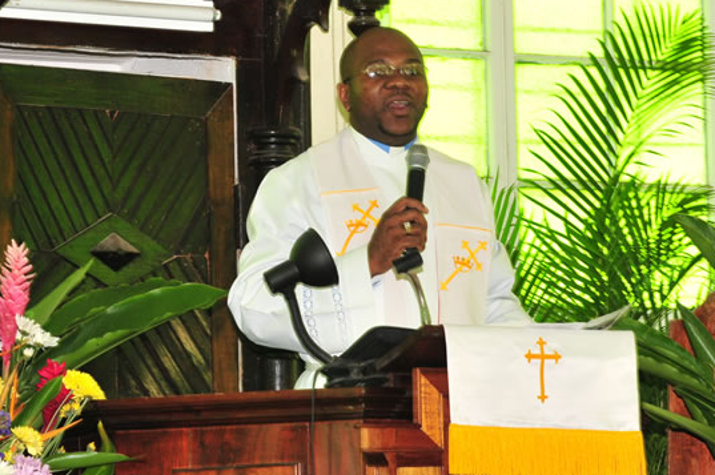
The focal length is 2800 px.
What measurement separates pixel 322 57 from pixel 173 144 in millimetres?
1651

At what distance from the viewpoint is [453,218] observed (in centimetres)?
838

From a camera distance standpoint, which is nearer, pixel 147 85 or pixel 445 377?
pixel 445 377

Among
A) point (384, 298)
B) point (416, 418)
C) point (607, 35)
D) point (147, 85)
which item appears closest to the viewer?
point (416, 418)

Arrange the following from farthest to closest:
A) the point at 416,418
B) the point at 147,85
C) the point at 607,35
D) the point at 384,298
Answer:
the point at 607,35 > the point at 147,85 > the point at 384,298 > the point at 416,418

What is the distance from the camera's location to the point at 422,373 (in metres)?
6.74

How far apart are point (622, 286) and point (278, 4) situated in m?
1.76

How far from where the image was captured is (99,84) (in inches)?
378

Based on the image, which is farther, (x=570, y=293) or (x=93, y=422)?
(x=570, y=293)

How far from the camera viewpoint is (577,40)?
12534 millimetres

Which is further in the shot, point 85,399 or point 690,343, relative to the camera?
point 690,343

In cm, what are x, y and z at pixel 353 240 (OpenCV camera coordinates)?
(-1, 1, 812)

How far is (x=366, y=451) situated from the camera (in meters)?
6.60

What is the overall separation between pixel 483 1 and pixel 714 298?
3.85 metres

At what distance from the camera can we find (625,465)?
266 inches

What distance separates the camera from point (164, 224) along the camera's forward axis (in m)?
9.65

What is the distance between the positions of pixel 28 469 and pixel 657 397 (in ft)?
12.6

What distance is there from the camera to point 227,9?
10.1m

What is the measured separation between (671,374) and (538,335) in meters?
1.38

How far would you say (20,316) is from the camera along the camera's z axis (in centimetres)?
644

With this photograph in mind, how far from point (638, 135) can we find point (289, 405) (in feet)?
15.9

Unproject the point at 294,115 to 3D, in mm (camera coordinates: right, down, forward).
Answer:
(-225, -440, 10078)

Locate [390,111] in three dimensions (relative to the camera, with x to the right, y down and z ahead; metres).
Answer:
(0.10, -0.37, 8.15)
